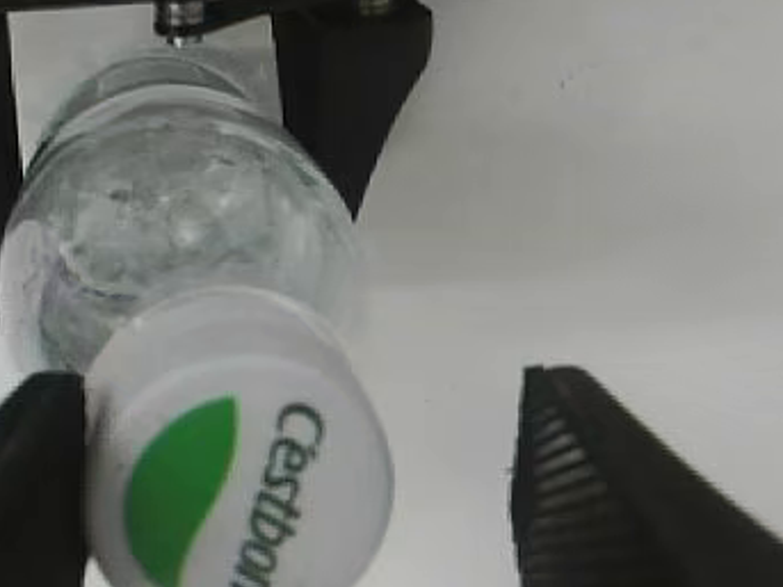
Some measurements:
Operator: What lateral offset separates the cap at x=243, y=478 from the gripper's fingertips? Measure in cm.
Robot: left by 0.7 centimeters
